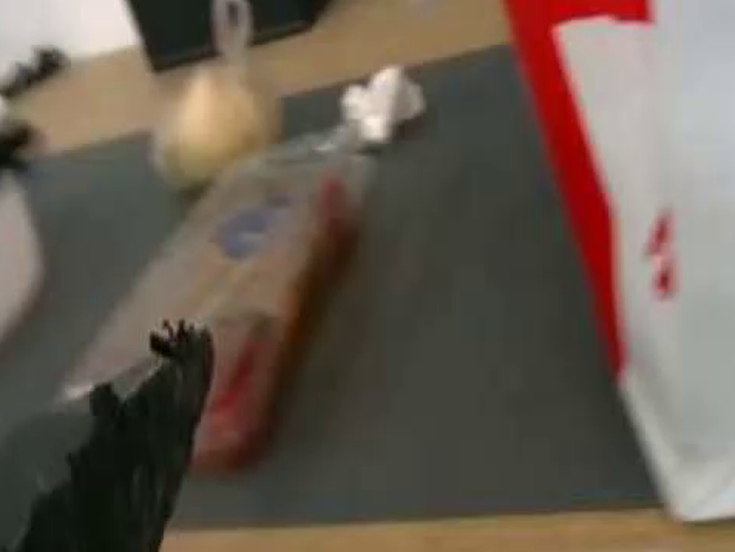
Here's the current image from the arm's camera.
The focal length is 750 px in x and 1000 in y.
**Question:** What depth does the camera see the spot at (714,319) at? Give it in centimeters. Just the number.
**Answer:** 21.2

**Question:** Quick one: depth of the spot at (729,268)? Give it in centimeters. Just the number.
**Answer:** 20.4

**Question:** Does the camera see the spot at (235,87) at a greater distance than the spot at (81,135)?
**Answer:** Nope.

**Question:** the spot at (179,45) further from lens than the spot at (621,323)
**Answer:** Yep.

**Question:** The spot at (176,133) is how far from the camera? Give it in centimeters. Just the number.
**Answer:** 57.5

